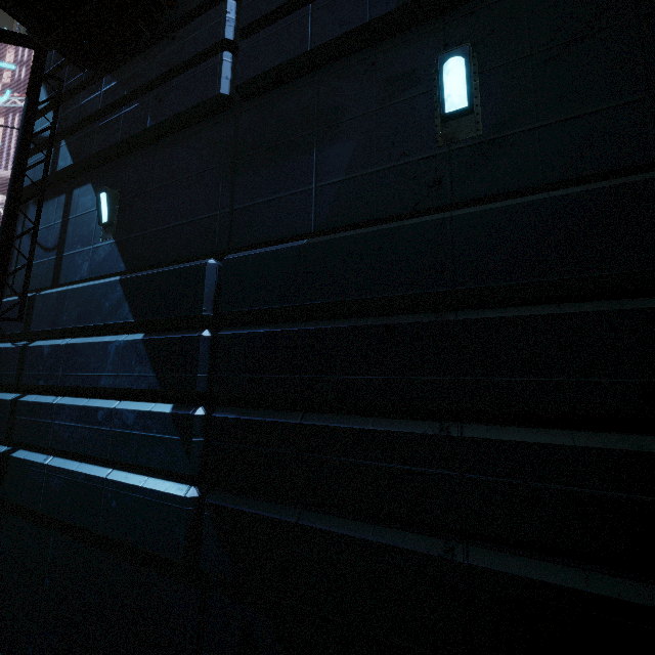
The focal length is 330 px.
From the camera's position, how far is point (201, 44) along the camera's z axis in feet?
16.4

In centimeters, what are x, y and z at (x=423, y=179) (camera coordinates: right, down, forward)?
(97, -150, 333)

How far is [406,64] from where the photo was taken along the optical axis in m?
3.62

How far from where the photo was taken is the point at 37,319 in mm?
5883

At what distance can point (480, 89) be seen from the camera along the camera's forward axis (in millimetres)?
3211

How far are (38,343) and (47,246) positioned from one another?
2.13 m

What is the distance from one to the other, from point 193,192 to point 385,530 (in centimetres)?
494

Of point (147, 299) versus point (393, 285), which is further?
point (147, 299)

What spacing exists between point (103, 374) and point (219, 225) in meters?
2.76

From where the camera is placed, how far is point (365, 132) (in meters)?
3.71

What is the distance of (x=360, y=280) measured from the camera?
3.22 m

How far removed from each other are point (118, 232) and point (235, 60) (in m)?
3.29

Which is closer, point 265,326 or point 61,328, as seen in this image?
point 265,326

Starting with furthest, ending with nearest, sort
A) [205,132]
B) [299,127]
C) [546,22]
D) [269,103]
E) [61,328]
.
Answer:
[61,328] > [205,132] > [269,103] > [299,127] > [546,22]

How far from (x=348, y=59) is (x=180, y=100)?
8.88 feet

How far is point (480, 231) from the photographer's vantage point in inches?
110

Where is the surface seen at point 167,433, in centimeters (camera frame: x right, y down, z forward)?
(-198, 131, 405)

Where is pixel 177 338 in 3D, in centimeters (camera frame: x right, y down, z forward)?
(-193, 14, 423)

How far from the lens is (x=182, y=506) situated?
3.76 m

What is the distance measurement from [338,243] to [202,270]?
75.6 inches

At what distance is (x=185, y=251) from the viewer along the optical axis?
474cm

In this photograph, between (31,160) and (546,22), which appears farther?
(31,160)

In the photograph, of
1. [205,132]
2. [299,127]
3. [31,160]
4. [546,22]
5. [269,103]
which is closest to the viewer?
[546,22]
